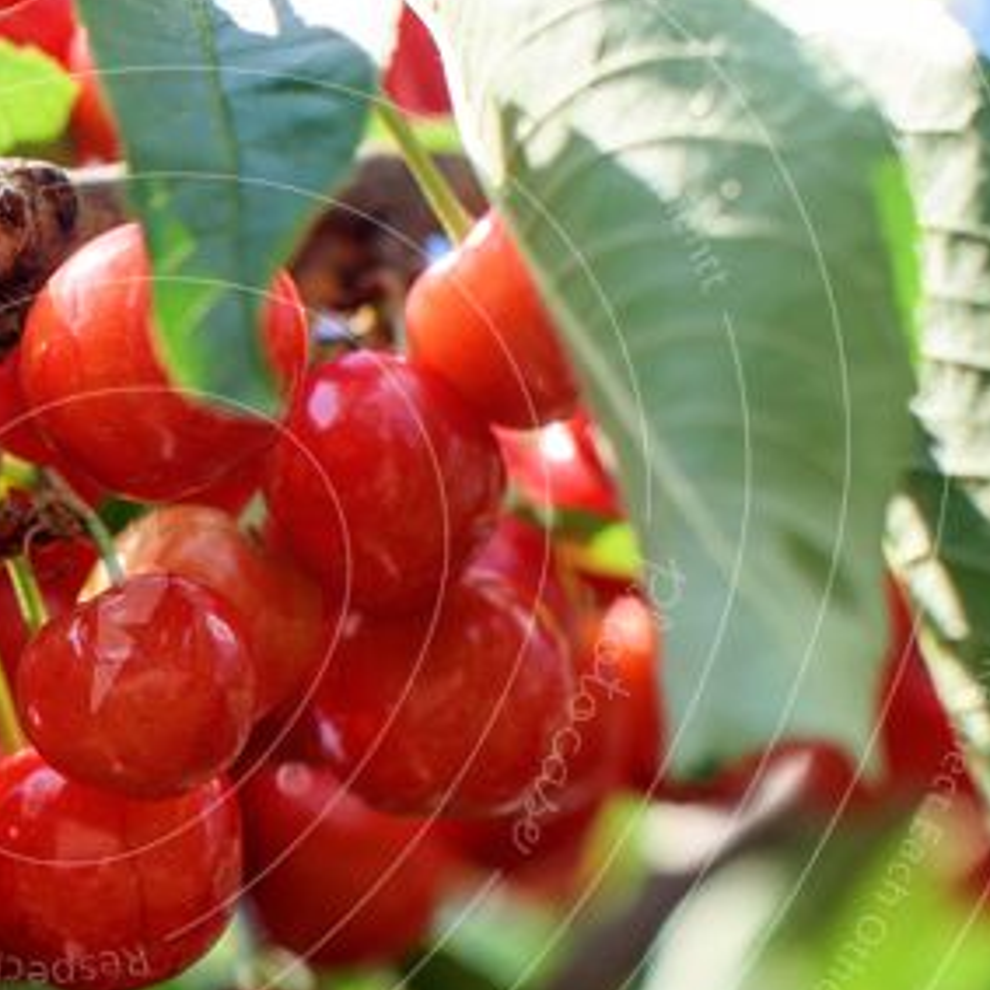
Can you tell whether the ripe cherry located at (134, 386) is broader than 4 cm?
No
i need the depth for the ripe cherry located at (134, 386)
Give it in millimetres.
It's roughly 305 mm from the lens.
